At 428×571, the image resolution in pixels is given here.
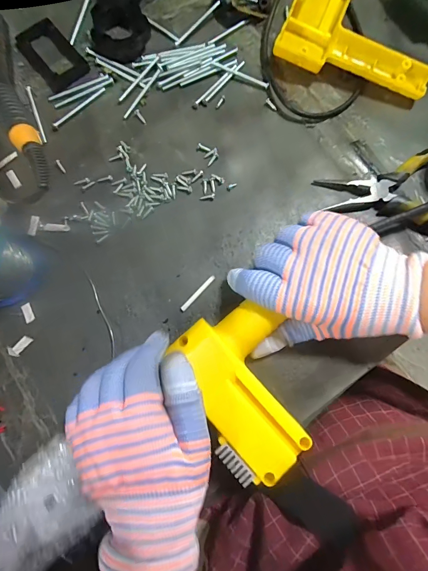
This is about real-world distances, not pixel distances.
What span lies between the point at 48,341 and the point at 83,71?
0.269m

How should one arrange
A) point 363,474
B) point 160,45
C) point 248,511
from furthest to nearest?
point 160,45 > point 248,511 > point 363,474

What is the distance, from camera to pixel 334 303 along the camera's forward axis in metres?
0.227

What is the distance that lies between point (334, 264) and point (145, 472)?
17.9cm

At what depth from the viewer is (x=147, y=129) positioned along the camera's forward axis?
1.073ft

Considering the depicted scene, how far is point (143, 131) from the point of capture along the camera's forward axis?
12.86 inches

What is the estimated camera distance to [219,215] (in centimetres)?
31.0

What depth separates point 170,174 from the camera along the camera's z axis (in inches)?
12.40

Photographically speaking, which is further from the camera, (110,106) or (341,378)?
(110,106)

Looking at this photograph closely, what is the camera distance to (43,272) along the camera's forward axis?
296 millimetres

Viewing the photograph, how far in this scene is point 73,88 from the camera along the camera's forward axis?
33.4cm

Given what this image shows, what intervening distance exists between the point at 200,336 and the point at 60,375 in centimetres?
13.1

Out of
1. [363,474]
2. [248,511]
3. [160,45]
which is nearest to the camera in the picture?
[363,474]

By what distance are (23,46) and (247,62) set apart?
0.232 meters

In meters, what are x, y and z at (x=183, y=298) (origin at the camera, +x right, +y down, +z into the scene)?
(-0.027, 0.011, 0.294)

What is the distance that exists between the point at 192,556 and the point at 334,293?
19.0cm

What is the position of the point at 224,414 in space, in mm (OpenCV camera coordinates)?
(7, 89, 231)

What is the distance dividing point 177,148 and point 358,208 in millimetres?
181

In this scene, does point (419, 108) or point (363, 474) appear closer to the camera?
point (363, 474)

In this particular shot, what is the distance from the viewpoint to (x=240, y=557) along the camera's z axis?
0.304 m

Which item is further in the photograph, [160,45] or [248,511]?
[160,45]

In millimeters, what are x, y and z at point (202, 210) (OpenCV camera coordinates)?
(-10, -70, 311)

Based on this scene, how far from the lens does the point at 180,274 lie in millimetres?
299
